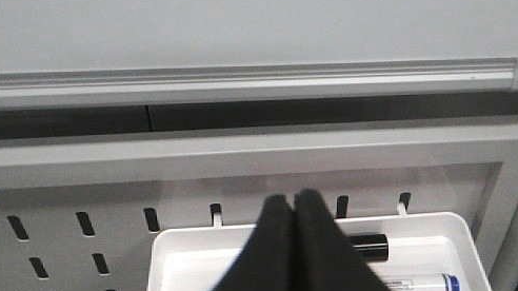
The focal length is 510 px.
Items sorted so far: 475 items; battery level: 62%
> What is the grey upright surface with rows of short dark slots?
A slotted panel
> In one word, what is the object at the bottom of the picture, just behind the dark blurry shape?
Tray
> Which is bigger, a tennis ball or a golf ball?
A tennis ball
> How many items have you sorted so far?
475 items
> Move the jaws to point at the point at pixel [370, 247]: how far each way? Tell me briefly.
Move 5.0 centimetres to the right and 14.1 centimetres down.
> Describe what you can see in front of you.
A white tray sits against a grey panel with rows of dark slots, below some pale horizontal ledges. In the tray are a black cylindrical item and a white item with a blue end. A dark, blurry shape, probably your gripper, covers part of the view at the bottom.
